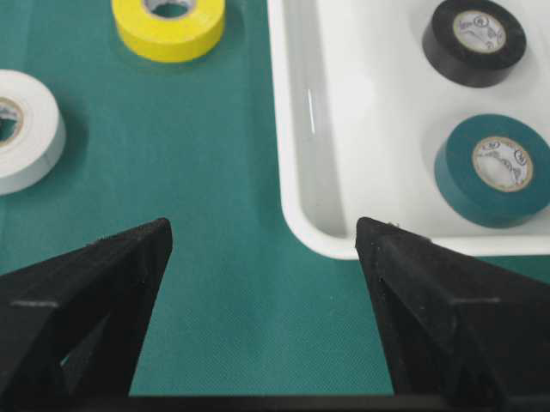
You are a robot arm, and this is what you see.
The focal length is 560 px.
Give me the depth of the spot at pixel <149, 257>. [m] about 0.135 m
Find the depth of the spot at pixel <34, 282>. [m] about 0.099 m
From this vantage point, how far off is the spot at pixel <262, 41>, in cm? about 38.1 cm
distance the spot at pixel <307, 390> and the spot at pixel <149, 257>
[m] about 0.175 m
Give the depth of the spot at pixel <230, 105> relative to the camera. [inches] about 14.0 in
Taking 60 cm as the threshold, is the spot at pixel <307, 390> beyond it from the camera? nope
